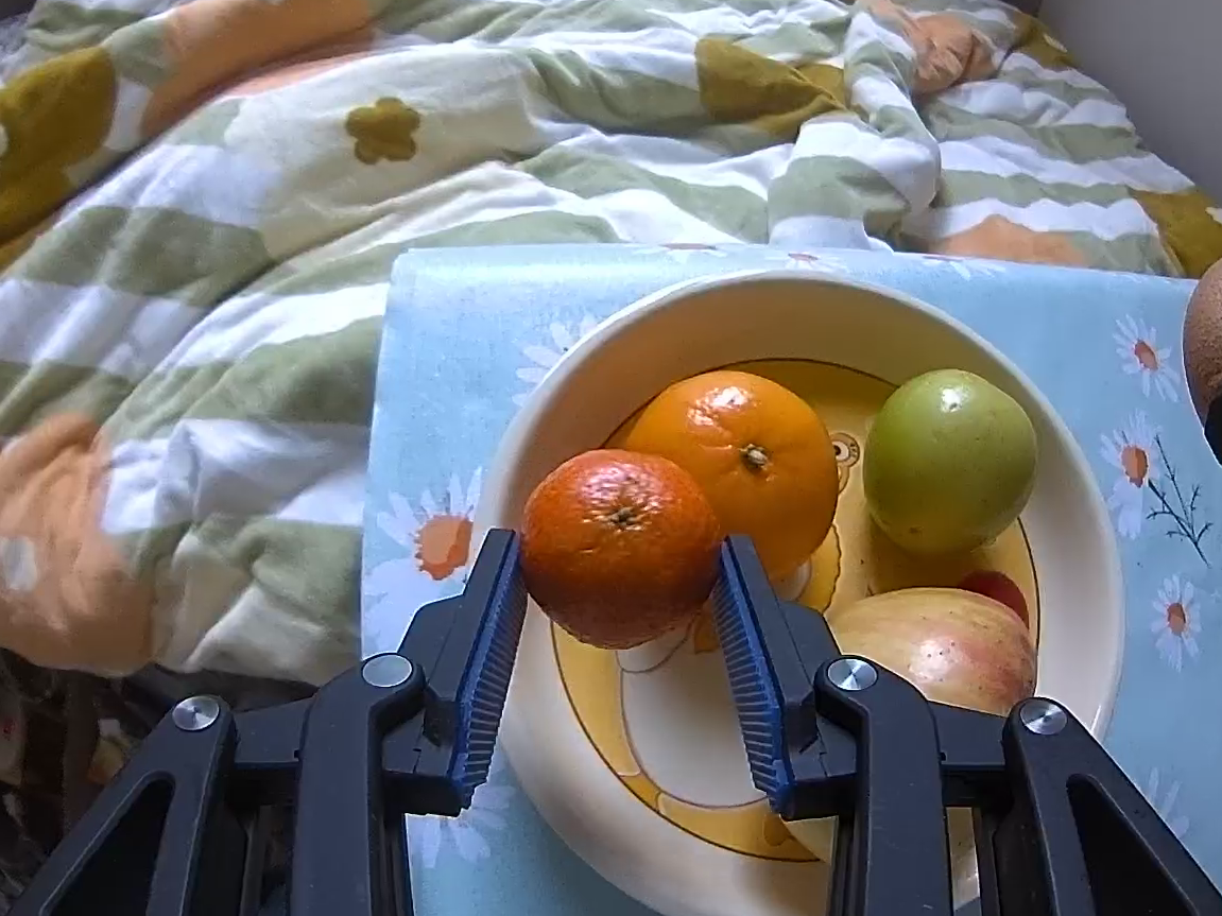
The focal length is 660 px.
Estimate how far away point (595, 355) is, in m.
0.183
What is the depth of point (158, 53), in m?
0.449
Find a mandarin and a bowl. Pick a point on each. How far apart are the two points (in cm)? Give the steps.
Mandarin: at (753, 445), depth ≈ 15.1 cm
Bowl: at (623, 746), depth ≈ 15.4 cm
Difference in the image plane ≈ 8.7 cm
Depth difference = 15.4 - 15.1 = 0.3 cm
Straight-line distance = sqrt(difference in the image plane^2 + depth difference^2) = sqrt(8.7^2 + 0.3^2) = 8.7 cm
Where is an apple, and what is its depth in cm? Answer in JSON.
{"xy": [953, 449], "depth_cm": 15.9}
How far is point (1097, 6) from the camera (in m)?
0.872
